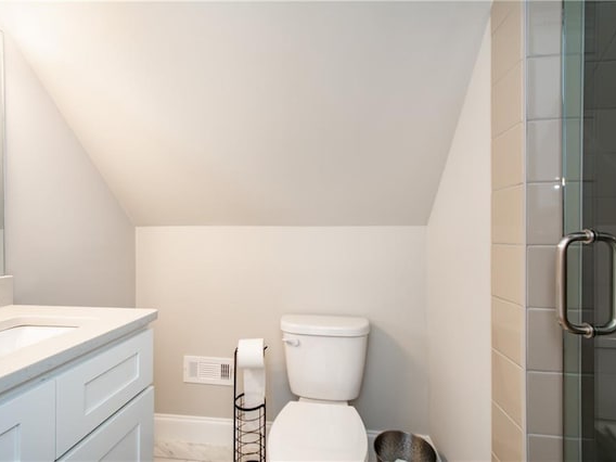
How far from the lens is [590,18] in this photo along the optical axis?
0.84 meters

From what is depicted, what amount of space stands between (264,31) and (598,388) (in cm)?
138

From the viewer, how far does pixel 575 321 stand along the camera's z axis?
868 millimetres

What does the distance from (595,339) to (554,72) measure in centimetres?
66

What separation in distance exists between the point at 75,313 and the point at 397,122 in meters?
1.30

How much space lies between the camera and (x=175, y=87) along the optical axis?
4.34 feet

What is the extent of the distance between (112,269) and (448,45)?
5.77 ft

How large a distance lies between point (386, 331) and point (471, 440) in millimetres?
615

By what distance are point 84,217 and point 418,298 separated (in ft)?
5.35

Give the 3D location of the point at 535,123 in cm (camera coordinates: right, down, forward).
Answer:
(58, -28, 90)

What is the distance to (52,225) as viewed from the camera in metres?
1.37

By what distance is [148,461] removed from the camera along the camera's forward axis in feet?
3.38

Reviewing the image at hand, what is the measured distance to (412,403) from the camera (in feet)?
5.75

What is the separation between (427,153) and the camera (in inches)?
57.6

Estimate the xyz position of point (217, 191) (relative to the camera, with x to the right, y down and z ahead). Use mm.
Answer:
(-449, -196, 1698)

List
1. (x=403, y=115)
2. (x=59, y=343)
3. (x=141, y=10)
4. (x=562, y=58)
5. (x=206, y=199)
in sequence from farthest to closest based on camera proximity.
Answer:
(x=206, y=199)
(x=403, y=115)
(x=141, y=10)
(x=562, y=58)
(x=59, y=343)

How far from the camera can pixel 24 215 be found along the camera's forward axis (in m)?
1.25

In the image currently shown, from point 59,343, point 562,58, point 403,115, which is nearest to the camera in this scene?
point 59,343

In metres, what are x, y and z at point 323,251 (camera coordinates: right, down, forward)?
(0.08, 0.11, 1.81)

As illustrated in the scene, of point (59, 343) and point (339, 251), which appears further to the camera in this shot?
point (339, 251)

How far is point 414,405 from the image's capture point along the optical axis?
1.75 meters

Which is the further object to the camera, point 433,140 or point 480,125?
point 433,140
